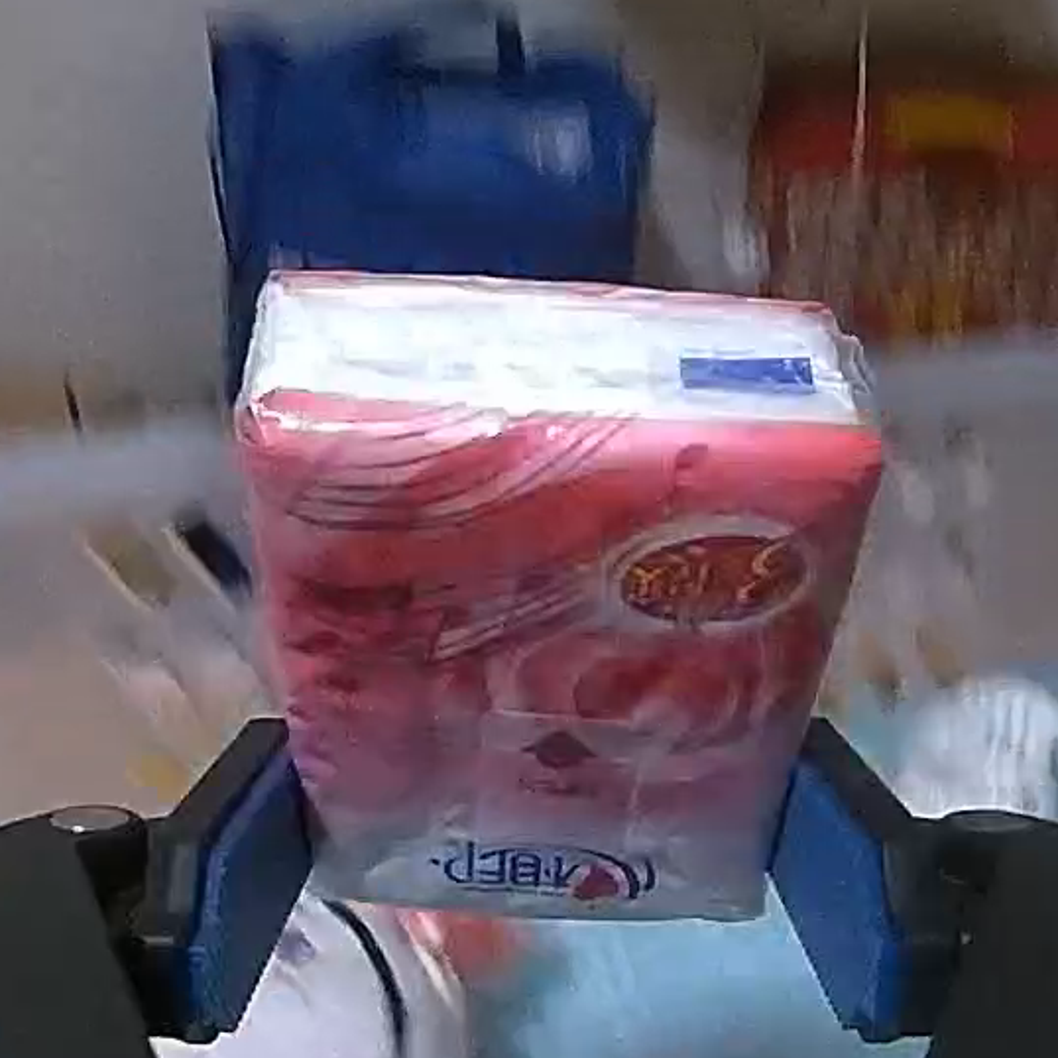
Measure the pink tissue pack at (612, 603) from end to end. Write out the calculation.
Actual size ≈ 4.9 cm
Edges: (260, 582), (839, 617)
Size in pixels = sqrt((839 - 260)^2 + (617 - 582)^2) = 580 px
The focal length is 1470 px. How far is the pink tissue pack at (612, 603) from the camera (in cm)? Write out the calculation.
Distance from the camera = focal length * actual size / size in pixels = 1470 * 4.9 / 580 = 12.4 cm
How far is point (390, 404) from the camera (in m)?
0.12
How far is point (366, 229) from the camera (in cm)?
82.9
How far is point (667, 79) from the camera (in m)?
0.97
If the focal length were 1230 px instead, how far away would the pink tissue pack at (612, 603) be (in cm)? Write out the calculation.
Distance from the camera = focal length * actual size / size in pixels = 1230 * 4.9 / 580 = 10.4 cm
